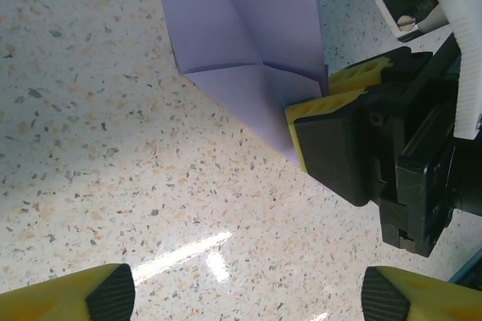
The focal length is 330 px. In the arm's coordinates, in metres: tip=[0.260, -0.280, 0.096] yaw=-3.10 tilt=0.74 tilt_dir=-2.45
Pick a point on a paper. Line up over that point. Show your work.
Paper: at (243, 33)
Where the gripper would land: (145, 221)
Error right in the image ≈ 0.056 m
Error up in the image ≈ 0.101 m
Image right, in the arm's axes = (cos(yaw), sin(yaw)) = (cos(-3.10), sin(-3.10)) = (-0.999, -0.042)
Image up, in the arm's axes = (-sin(yaw), cos(yaw)) = (0.042, -0.999)
Move = error right · image right + error up · image up = 0.056 · (-0.999, -0.042) + 0.101 · (0.042, -0.999) = (-0.052, -0.103) m
Target = tip + move = (0.260, -0.280) + (-0.052, -0.103) = (0.208, -0.383) m
Distance to move = √((-0.052)² + (-0.103)²) = 0.115 m
Lined up to begin with (within 0.02 m)? 0.115 ≥ 0.02, so no
